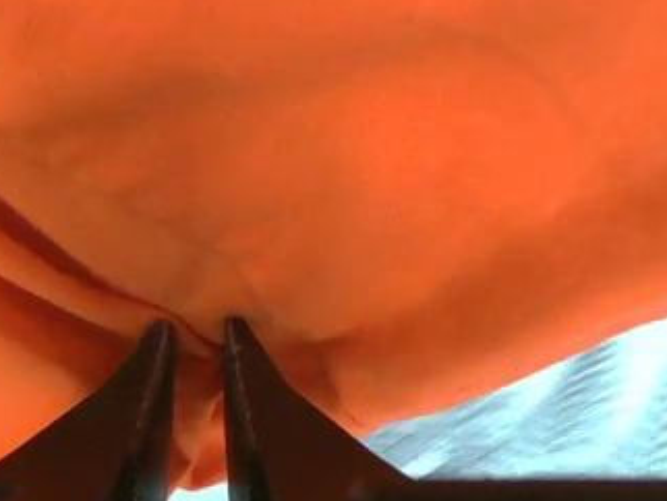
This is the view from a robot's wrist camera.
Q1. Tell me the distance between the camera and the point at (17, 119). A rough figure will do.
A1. roughly 12 cm

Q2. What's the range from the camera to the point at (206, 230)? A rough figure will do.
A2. roughly 13 cm

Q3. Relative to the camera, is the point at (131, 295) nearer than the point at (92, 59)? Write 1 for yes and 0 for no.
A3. 0

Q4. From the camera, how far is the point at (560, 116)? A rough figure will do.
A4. roughly 13 cm

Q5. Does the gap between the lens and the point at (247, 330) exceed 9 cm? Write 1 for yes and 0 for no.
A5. 1

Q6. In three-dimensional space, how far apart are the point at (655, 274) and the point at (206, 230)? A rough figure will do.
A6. roughly 7 cm

